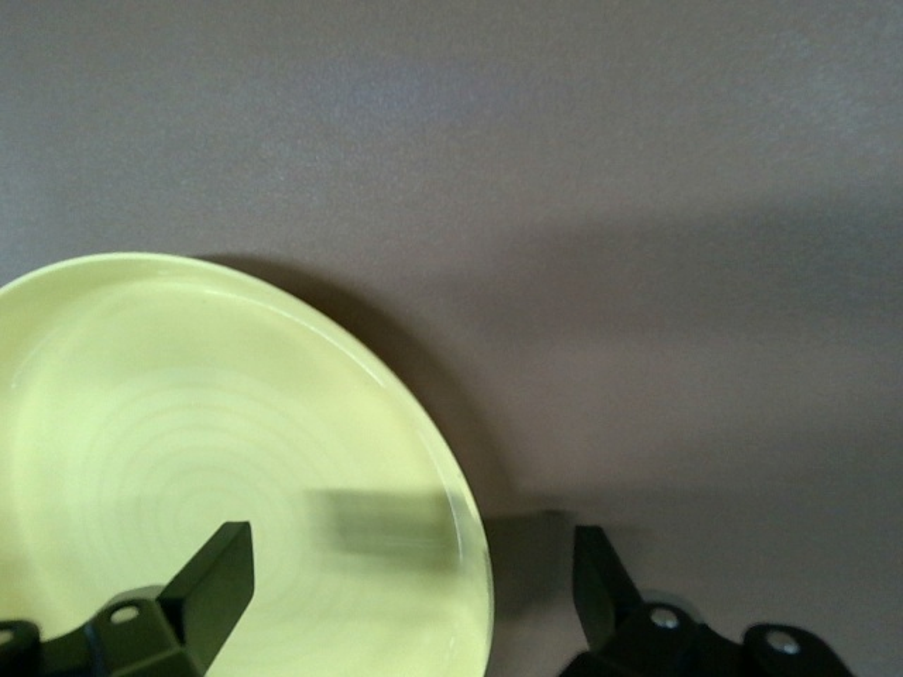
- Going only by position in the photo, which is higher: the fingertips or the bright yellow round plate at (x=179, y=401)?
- the bright yellow round plate at (x=179, y=401)
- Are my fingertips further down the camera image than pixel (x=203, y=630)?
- no
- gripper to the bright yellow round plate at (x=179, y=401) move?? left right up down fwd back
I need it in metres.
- 0.072 m left / 0.041 m up / 0.005 m forward
